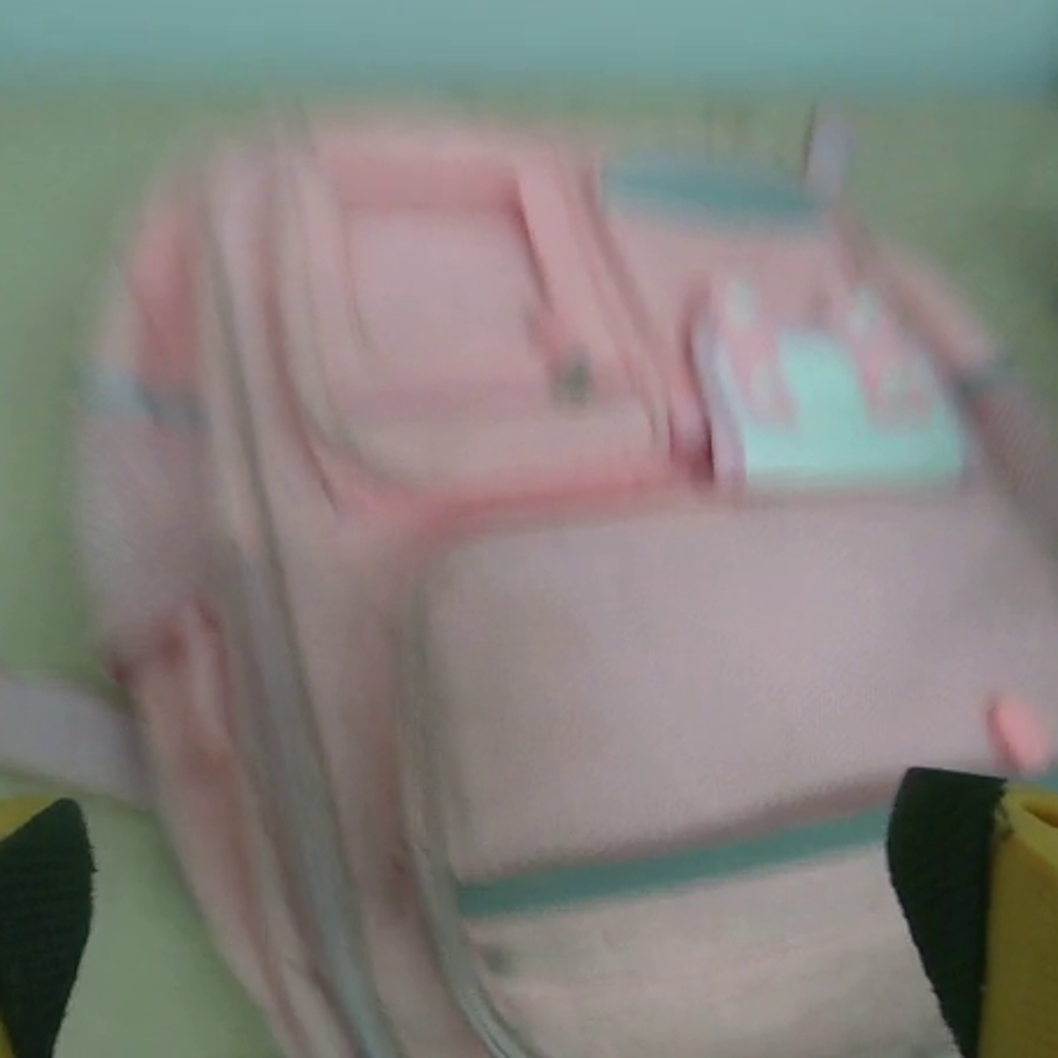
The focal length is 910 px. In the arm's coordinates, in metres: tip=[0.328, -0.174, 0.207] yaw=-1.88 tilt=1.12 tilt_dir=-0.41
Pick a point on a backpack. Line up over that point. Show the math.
Backpack: pixel (568, 510)
Going straight down, the gripper lands at: (348, 1019)
Gap right in the picture ≈ 0.048 m
Gap up in the picture ≈ 0.129 m
Picture right, in the arm's axes = (cos(yaw), sin(yaw)) = (cos(-1.88), sin(-1.88)) = (-0.304, -0.953)
Picture up, in the arm's axes = (-sin(yaw), cos(yaw)) = (0.953, -0.304)
Move = gap right · picture right + gap up · picture up = 0.048 · (-0.304, -0.953) + 0.129 · (0.953, -0.304) = (0.108, -0.085) m
Target = tip + move = (0.328, -0.174) + (0.108, -0.085) = (0.436, -0.259) m
Length of the move = √(0.108² + (-0.085)²) = 0.137 m
Lined up before the move (within 0.02 m)? 0.137 ≥ 0.02, so no
